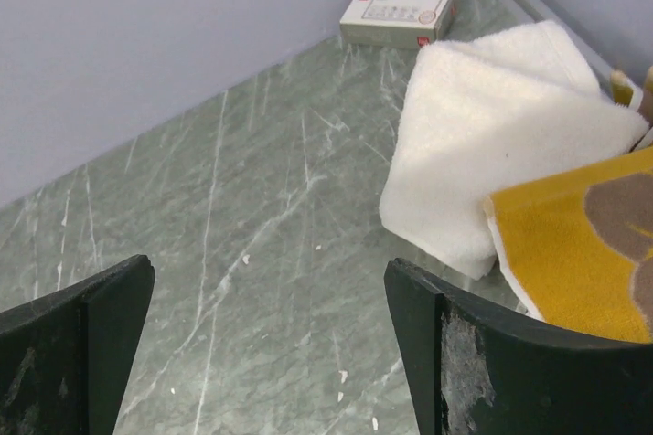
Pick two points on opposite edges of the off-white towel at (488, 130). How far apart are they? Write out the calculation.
Physical size ~ 20.3 cm
Opposite edges: (382, 223), (580, 51)
Apparent size = sqrt((580 - 382)**2 + (223 - 51)**2) = 262 px
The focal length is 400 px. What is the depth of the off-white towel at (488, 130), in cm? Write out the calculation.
Depth = focal length * physical size / apparent size = 400 * 20.3 / 262 = 31.0 cm
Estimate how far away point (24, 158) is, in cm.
56.9
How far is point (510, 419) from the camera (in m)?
0.07
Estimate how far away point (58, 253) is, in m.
0.52
